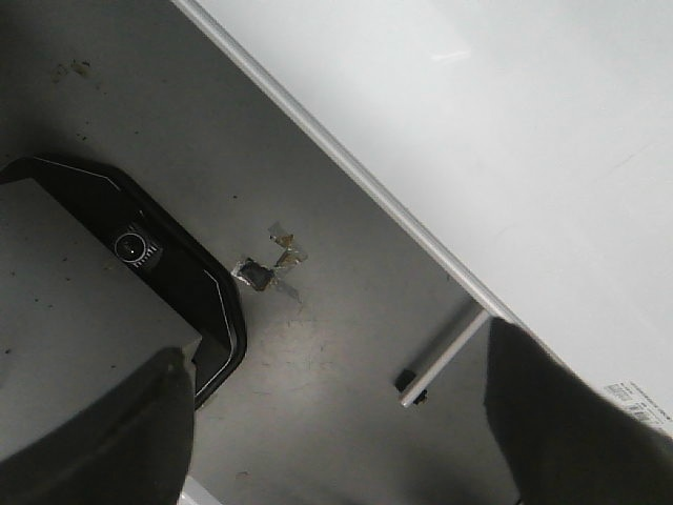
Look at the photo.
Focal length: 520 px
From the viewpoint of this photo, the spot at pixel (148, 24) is 104.1 centimetres away.
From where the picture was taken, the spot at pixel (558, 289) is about 37.2 centimetres away.
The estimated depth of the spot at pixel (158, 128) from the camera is 104.7 centimetres.
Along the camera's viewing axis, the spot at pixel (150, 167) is 104.7 centimetres out.
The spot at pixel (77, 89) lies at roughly 103.4 centimetres from the camera.
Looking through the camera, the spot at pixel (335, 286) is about 108.0 centimetres away.
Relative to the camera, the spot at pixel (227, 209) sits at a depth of 106.1 centimetres.
